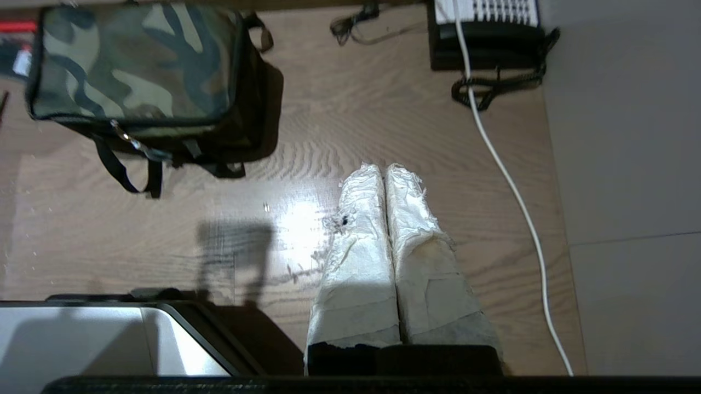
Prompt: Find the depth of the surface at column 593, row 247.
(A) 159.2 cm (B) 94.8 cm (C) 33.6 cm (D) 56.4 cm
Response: D

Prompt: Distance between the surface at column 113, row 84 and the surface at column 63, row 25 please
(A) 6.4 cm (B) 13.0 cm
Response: B

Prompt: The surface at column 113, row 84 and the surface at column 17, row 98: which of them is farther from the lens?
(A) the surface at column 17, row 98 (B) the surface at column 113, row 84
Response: A

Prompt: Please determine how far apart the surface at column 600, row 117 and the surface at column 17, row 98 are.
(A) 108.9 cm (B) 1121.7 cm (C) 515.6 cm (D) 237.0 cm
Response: A

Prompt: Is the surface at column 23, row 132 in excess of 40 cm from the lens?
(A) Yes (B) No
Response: A

